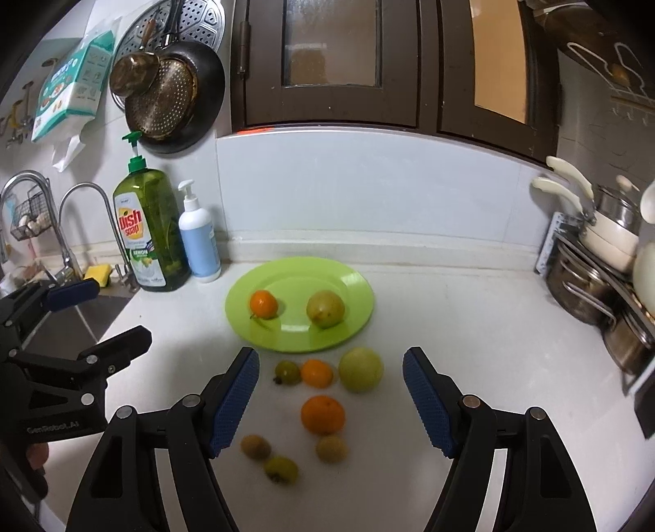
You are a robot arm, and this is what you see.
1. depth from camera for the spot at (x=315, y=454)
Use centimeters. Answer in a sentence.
The camera is separated from the spot at (x=315, y=454) by 20.0 cm.
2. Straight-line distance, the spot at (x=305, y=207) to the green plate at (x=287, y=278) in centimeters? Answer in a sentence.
The straight-line distance between the spot at (x=305, y=207) and the green plate at (x=287, y=278) is 13.4 cm.
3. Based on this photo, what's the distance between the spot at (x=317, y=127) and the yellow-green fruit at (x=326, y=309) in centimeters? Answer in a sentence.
Measured in 3D, the distance from the spot at (x=317, y=127) to the yellow-green fruit at (x=326, y=309) is 31.3 cm.
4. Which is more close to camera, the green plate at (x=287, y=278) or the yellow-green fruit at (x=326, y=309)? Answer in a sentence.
Looking at the green plate at (x=287, y=278) and the yellow-green fruit at (x=326, y=309), the camera sits closer to the yellow-green fruit.
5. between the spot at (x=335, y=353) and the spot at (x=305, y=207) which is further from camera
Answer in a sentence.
In this photo, of the spot at (x=335, y=353) and the spot at (x=305, y=207), the more distant one is the spot at (x=305, y=207).
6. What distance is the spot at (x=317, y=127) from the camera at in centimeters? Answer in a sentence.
The distance between the lens and the spot at (x=317, y=127) is 38.5 cm.
